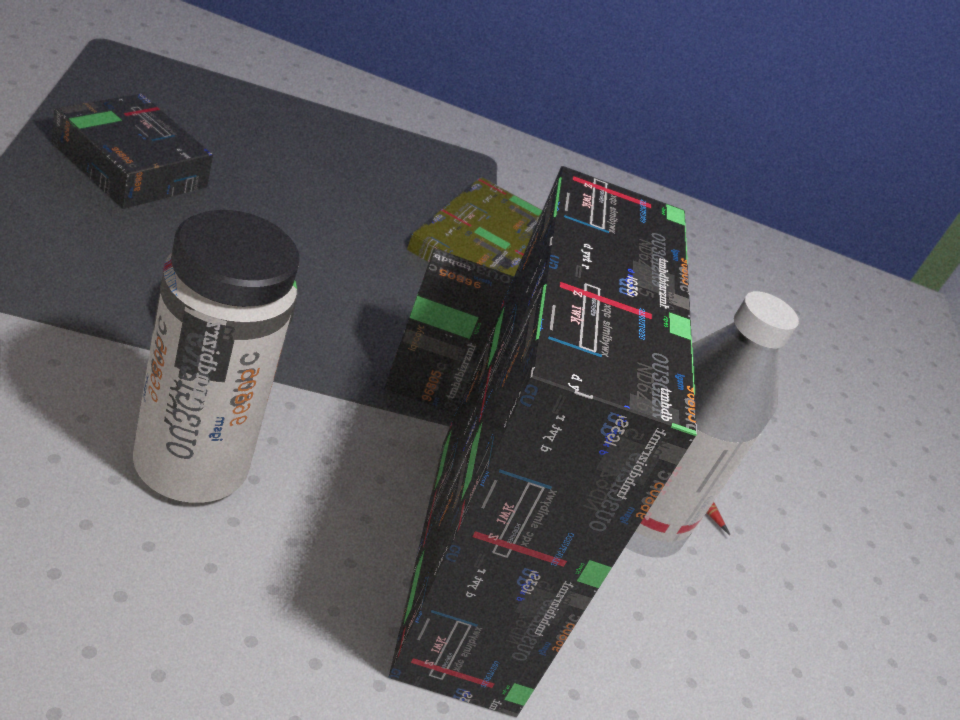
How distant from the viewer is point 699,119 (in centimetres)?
107.6

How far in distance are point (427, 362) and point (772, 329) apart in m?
0.21

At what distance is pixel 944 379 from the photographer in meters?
0.89

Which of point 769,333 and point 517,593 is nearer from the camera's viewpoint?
point 517,593

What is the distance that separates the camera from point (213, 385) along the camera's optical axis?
19.14 inches

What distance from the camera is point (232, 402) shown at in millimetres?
497

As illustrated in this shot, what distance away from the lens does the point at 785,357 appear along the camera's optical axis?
83.7 cm

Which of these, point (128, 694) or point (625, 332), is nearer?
point (625, 332)

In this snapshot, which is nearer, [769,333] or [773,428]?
[769,333]

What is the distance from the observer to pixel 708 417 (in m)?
0.55

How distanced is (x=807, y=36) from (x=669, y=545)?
1.995ft

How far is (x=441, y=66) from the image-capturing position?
1087 mm

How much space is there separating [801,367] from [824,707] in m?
0.32

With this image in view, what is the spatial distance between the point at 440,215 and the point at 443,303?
0.673 ft

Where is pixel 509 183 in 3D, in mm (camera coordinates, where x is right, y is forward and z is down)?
(25, 905, -152)

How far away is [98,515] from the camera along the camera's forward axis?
0.52 metres

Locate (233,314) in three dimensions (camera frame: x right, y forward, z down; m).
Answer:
(-0.108, 0.463, -0.020)
